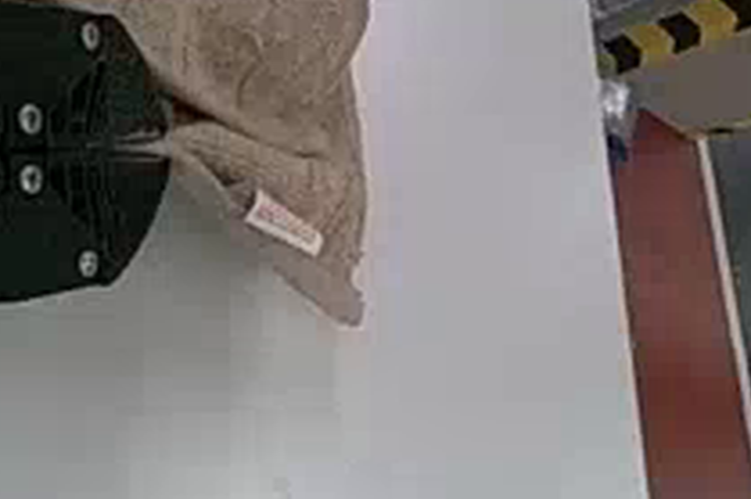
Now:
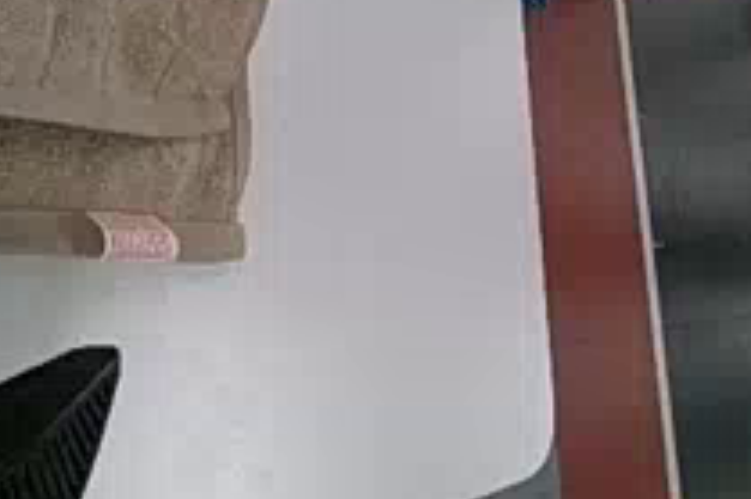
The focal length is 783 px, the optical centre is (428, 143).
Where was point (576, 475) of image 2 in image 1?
out of view
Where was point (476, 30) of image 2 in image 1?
[567, 264]
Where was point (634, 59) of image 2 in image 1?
[722, 207]
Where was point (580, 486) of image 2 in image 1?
out of view
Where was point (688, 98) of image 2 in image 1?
out of view
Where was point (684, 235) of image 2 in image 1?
out of view
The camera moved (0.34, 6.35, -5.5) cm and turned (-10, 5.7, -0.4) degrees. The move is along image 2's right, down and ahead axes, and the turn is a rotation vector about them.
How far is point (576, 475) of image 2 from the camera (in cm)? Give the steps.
Match in image 1: out of view, so can't triangulate
Depth by eye ~ 227.6 cm
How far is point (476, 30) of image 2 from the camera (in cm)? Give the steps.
Match in image 1: (567, 264)
Lens distortion: small
Without the rotation = (567, 264) rotated by (10, -5.7, 0.4) degrees = (486, 126)
Shift in y = 126 - 30 = 96 px
Pixels from centre = 126 - 143 = -17 px
Depth = (focal length * move down - pixels from centre * move ahead) / shift = (783 * 6.35 - (-17) * (-5.5)) / 96 = (4972.05 - 93.5) / 96 = 4878.55 / 96 = 50.8 cm
